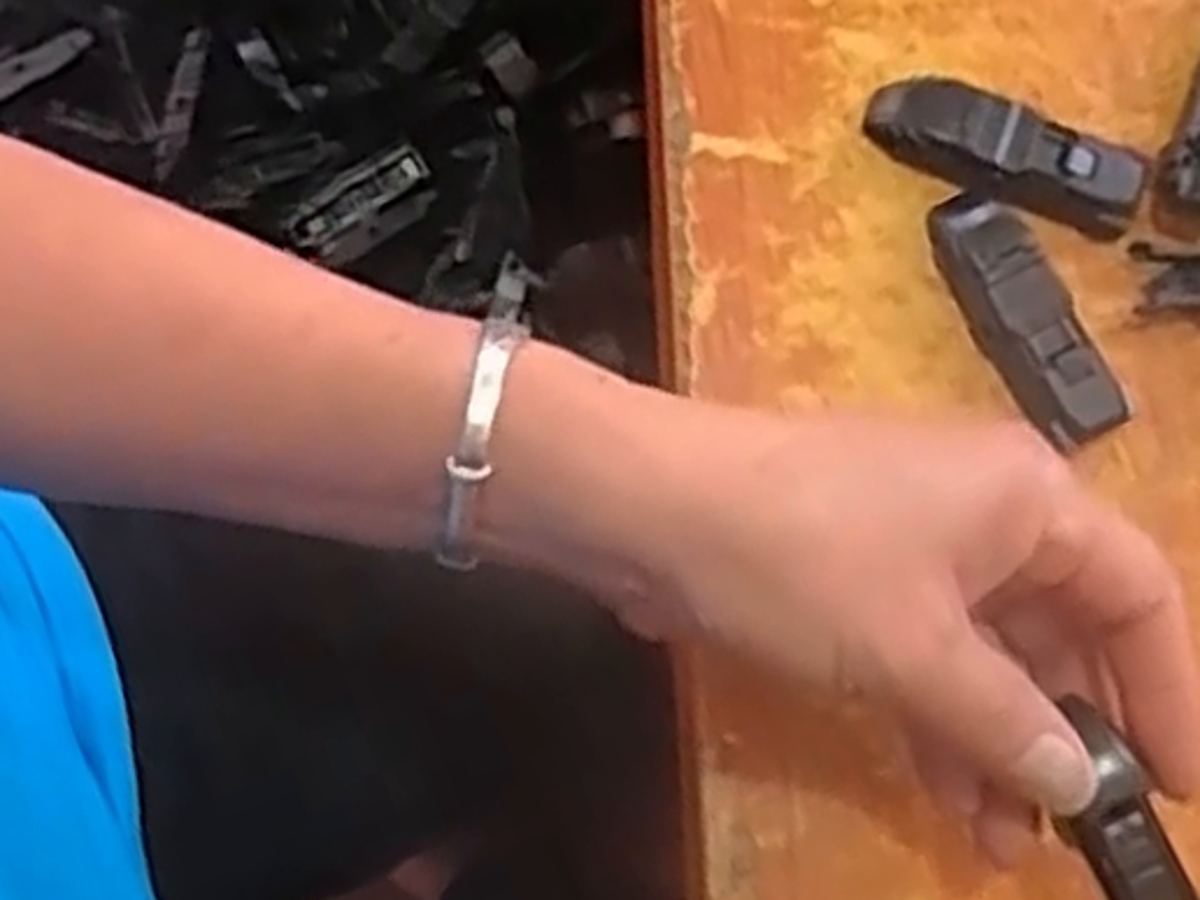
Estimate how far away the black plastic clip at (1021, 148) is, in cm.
42.0
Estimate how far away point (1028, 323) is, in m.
0.404
